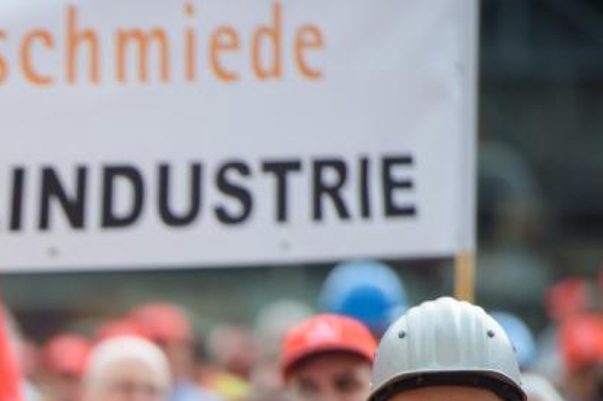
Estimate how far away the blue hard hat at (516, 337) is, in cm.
2197.7
